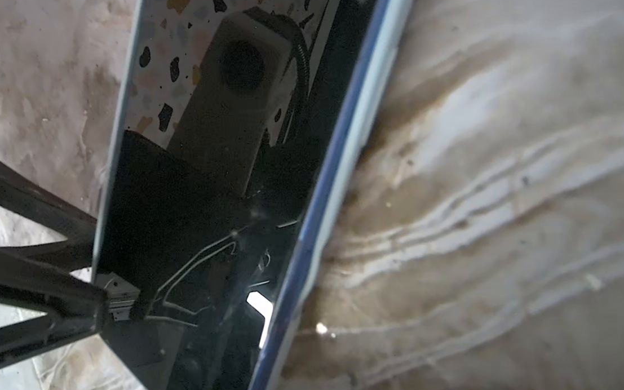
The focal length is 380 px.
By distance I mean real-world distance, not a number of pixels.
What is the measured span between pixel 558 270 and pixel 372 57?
0.050 m

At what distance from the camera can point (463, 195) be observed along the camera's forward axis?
0.087 metres

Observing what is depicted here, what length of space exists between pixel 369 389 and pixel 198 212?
0.060 m

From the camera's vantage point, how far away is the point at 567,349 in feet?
0.266

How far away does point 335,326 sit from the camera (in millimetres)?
97

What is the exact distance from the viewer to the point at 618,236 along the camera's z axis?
0.079m

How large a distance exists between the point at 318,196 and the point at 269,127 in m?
0.020

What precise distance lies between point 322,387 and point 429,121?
6.5cm

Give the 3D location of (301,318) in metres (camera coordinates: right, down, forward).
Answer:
(-0.003, 0.030, 0.100)

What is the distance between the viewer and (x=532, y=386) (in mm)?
83

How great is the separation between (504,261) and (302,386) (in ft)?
0.179

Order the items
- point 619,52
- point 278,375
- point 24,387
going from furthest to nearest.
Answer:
1. point 24,387
2. point 278,375
3. point 619,52

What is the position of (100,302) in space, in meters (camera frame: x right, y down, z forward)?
(-0.062, 0.030, 0.100)

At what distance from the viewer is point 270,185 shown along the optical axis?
0.095 meters

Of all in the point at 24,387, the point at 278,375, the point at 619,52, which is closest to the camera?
the point at 619,52

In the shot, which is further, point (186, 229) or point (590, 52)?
point (186, 229)

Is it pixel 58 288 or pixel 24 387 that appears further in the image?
pixel 24 387

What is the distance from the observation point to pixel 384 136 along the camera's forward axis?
92mm

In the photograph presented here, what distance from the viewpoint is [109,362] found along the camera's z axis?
132 mm

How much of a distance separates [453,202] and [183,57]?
7.4 cm

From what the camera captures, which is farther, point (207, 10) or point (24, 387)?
point (24, 387)

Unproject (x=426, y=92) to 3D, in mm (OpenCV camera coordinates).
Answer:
(22, -19, 89)

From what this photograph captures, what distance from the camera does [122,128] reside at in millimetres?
106
